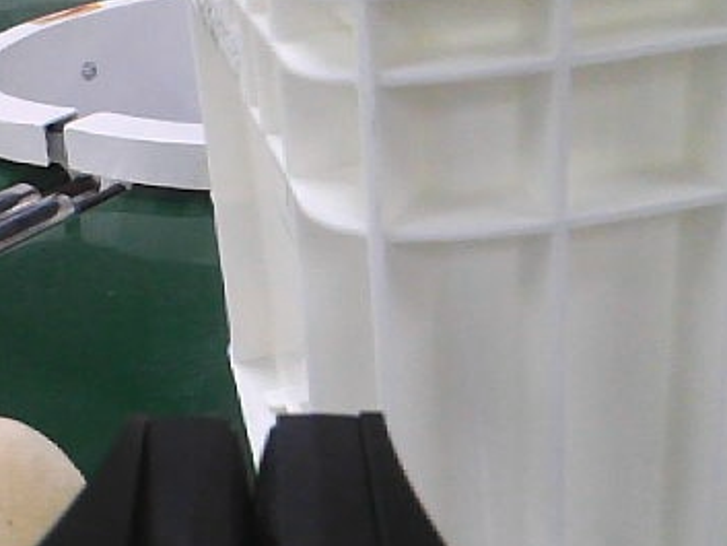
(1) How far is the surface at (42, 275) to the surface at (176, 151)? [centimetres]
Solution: 12.2 centimetres
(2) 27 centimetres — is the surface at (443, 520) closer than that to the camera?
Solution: Yes
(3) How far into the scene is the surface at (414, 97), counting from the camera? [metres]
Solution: 0.155 metres
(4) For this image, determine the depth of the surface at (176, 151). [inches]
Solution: 25.0 inches
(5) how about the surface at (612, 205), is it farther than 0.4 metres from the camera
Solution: No
